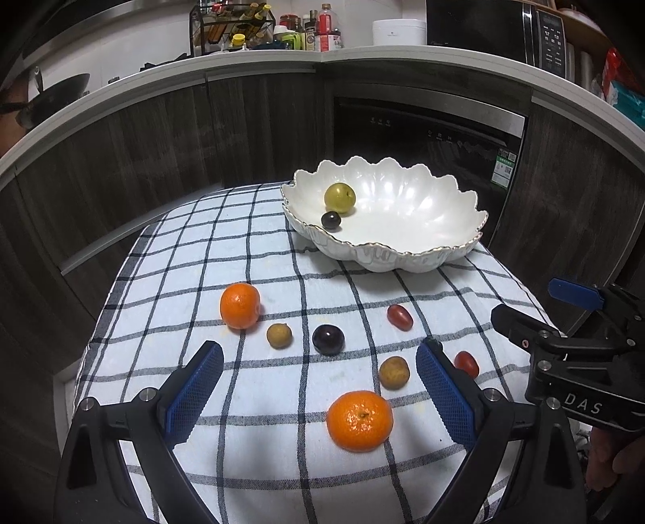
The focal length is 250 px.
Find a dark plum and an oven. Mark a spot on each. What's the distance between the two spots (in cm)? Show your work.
Dark plum: pixel (327, 339), depth ≈ 20.6 cm
Oven: pixel (427, 141), depth ≈ 51.8 cm
Gap across the image ≈ 47.4 cm
Depth gap = 51.8 - 20.6 = 31.2 cm
Straight-line distance = sqrt(gap across the image^2 + depth gap^2) = sqrt(47.4^2 + 31.2^2) = 56.7 cm
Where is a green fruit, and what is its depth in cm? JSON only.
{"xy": [340, 198], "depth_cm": 35.3}
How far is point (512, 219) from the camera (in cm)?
42.6
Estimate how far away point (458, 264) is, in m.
0.29
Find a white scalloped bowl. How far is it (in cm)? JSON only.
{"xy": [423, 238], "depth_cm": 33.2}
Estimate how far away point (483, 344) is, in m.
0.20
